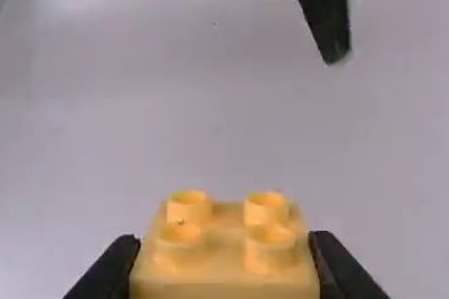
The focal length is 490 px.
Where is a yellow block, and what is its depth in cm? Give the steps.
Position in the image: (225, 287)
Opposite edges: (130, 282), (318, 282)
Apparent span = 318 - 130 = 188 px
Real span ~ 3.1 cm
Distance from the camera = focal length * real span / apparent span = 490 * 3.1 / 188 = 8.1 cm
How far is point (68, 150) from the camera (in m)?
0.356
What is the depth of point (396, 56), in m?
0.329
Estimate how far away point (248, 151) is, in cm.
31.6
